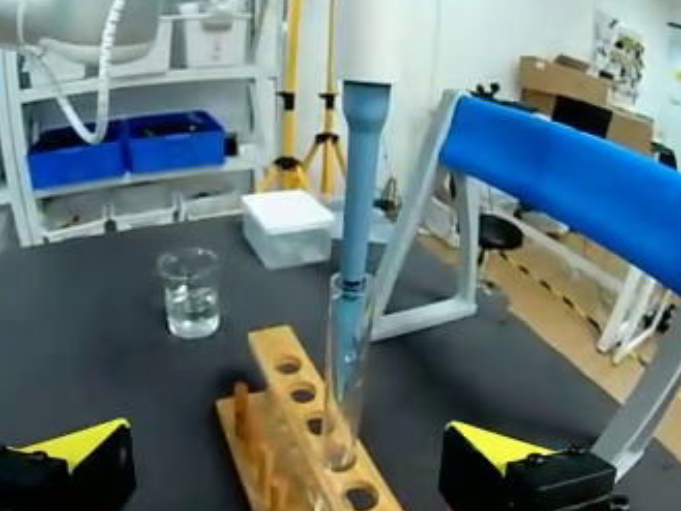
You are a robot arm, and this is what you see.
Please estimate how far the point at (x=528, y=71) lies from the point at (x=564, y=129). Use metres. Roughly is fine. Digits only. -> 3.1
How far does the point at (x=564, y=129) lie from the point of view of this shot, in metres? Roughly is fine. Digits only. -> 0.3
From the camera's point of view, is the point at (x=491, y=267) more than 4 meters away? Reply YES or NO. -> NO
